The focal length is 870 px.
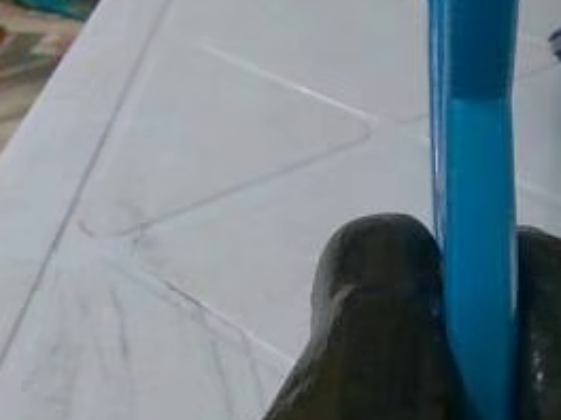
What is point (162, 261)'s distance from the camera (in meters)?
0.249

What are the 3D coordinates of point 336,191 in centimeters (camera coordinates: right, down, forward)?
(1.9, -0.6, 28.1)

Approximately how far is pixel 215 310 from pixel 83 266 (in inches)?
1.64

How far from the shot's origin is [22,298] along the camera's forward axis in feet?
0.772

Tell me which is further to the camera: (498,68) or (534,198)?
(534,198)

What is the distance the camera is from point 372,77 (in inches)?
13.96

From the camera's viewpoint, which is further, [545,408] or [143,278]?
[143,278]

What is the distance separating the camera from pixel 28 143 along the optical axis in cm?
30.5

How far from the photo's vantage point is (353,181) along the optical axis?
0.937 feet

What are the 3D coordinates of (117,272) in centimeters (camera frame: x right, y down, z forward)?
(-4.4, 1.7, 24.5)

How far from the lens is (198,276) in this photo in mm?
243

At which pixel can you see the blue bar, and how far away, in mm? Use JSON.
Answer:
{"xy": [474, 15], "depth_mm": 72}

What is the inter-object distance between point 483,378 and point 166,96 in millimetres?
280

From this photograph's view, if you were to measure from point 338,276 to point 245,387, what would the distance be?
0.431ft

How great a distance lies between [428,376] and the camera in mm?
67

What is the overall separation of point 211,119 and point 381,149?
0.065 metres

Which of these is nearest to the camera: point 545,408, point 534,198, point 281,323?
point 545,408

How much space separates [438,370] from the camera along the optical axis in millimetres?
68
